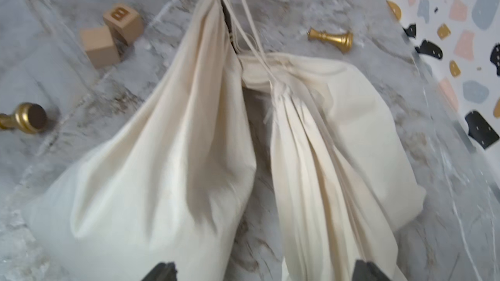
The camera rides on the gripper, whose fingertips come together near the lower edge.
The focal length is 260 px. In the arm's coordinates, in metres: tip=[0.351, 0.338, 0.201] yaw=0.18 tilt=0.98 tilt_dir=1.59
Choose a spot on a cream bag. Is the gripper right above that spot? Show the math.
Cream bag: at (147, 202)
Where the gripper would land: (223, 276)
Offset right in the picture ≈ -0.062 m
Offset up in the picture ≈ 0.039 m
Picture right, in the arm's axes = (cos(yaw), sin(yaw)) = (cos(0.18), sin(0.18)) = (0.984, 0.179)
Picture up, in the arm's axes = (-sin(yaw), cos(yaw)) = (-0.179, 0.984)
Move = offset right × picture right + offset up × picture up = -0.062 × (0.984, 0.179) + 0.039 × (-0.179, 0.984) = (-0.068, 0.027) m
New position = tip + move = (0.351, 0.338) + (-0.068, 0.027) = (0.283, 0.365) m
Distance to move = √((-0.068)² + 0.027²) = 0.073 m
Lined up (within 0.02 m)? 0.073 ≥ 0.02, so no
